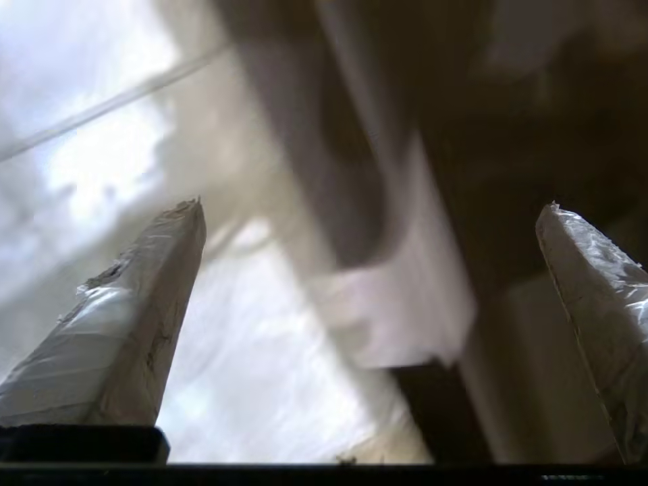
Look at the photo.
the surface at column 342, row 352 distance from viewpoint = 59 centimetres
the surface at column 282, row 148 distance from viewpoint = 49 centimetres
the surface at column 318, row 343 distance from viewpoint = 58 centimetres
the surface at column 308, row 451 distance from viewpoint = 63 centimetres
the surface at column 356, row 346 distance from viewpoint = 59 centimetres
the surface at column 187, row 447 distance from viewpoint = 60 centimetres
